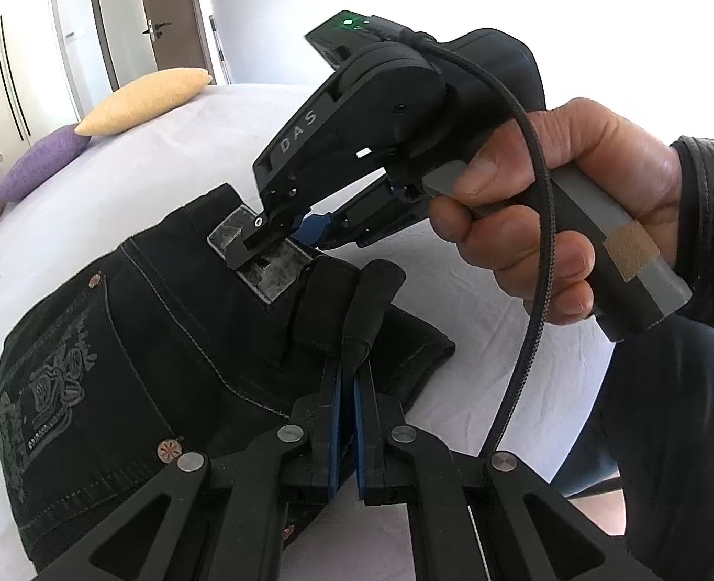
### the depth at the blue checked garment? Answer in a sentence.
I'd need a view that shows the blue checked garment, and this one doesn't.

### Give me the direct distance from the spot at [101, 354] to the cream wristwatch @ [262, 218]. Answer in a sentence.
This image doesn't seem to have a cream wristwatch in it.

